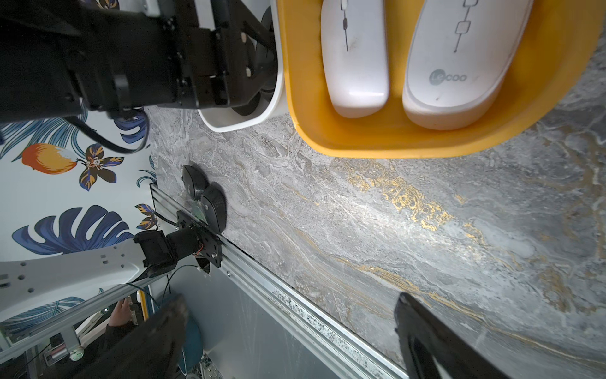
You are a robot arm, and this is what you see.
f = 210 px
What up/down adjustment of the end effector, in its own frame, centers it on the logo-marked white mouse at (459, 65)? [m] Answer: Go 0.091 m up.
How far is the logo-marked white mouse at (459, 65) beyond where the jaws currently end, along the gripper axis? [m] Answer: It's 0.087 m.
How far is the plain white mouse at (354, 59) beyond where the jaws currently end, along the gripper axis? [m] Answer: It's 0.135 m.
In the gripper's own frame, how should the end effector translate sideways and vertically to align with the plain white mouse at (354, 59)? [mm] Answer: It's 47 mm to the right and 97 mm up in the gripper's frame.
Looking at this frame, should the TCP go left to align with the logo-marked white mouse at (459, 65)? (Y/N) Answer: N
